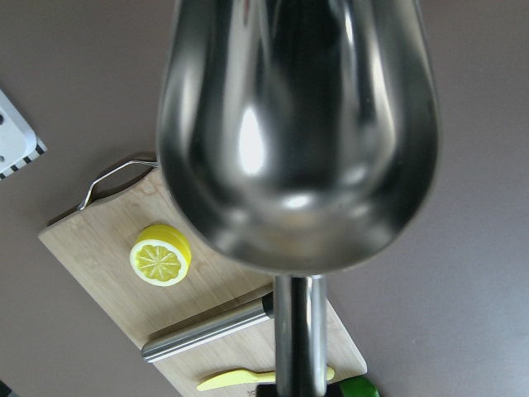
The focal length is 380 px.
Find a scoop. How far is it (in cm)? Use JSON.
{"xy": [298, 119], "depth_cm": 11.5}
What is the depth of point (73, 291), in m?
0.45
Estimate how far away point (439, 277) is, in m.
0.40
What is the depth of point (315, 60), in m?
0.12
